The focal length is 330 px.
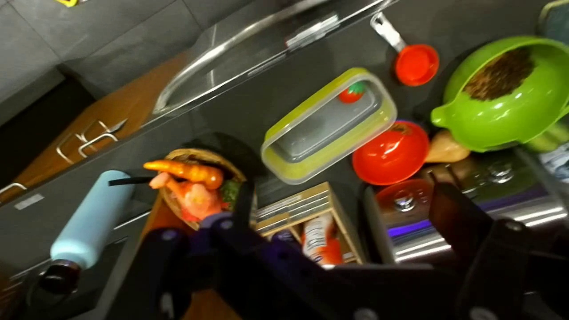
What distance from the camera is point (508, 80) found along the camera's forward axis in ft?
1.863

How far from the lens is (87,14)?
1.182 metres

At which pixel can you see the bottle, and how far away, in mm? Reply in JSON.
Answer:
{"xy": [91, 219], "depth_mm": 591}

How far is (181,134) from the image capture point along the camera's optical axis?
24.88 inches

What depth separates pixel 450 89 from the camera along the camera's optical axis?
1.848 feet

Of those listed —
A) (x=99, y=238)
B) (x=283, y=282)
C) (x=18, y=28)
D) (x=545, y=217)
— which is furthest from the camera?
(x=18, y=28)

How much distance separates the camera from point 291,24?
1.948 feet

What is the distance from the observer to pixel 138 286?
0.086 m

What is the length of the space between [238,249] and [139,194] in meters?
0.694

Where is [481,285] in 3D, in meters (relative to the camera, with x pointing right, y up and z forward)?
(0.047, -0.030, 0.078)

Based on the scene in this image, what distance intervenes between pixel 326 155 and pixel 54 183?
562mm

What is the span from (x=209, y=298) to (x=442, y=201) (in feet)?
2.189

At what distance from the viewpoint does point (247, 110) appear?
0.609 metres

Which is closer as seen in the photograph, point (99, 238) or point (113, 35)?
point (99, 238)

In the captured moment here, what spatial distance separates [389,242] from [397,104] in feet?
0.851

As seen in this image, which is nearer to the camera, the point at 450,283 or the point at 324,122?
the point at 450,283

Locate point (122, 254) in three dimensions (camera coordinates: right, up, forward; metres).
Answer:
(-0.336, -0.194, 0.674)

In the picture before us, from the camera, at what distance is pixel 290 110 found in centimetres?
60.9
